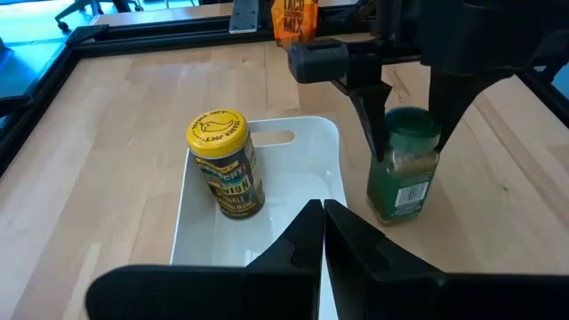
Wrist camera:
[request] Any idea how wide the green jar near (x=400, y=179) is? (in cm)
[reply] 4.4 centimeters.
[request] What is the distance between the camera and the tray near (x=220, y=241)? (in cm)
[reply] 28.2 centimeters.
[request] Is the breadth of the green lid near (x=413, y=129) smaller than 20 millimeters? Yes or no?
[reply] No.
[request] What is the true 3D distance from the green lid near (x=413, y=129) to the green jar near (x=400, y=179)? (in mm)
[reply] 42 millimeters.
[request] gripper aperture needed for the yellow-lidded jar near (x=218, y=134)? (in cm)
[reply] 4.6 centimeters.
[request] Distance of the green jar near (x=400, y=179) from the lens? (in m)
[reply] 0.232 meters.
